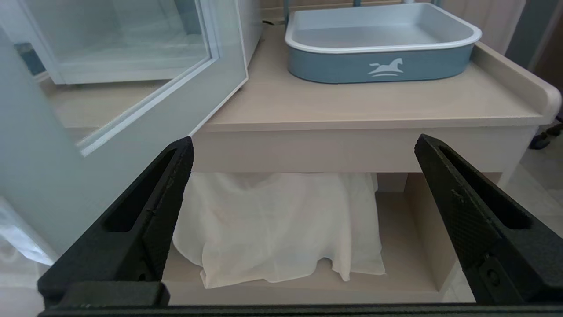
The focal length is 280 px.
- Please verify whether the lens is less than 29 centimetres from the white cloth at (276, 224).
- no
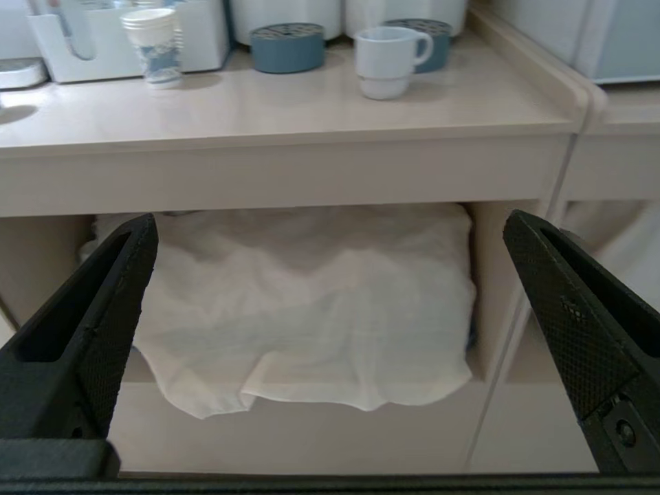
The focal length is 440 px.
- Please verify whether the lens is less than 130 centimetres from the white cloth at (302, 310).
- yes
